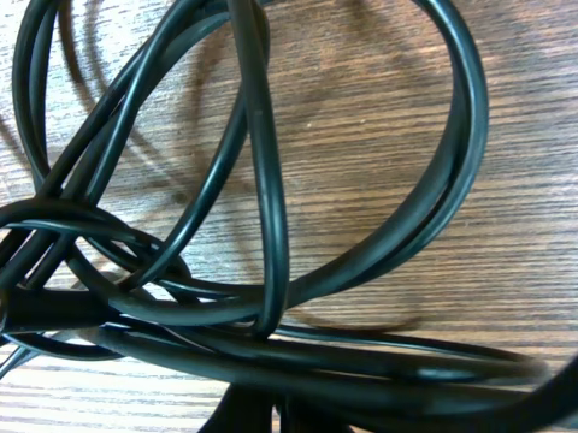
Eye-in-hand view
what depth is the point at (x=247, y=217) at
Use centimeters. Leave out the unit. -> 11.3
Please report the distance between the lens and the point at (x=159, y=31). Use centimeters. Leave out the unit. -> 8.3
Which is further off, the point at (x=390, y=58) or the point at (x=502, y=343)? -> point at (x=502, y=343)
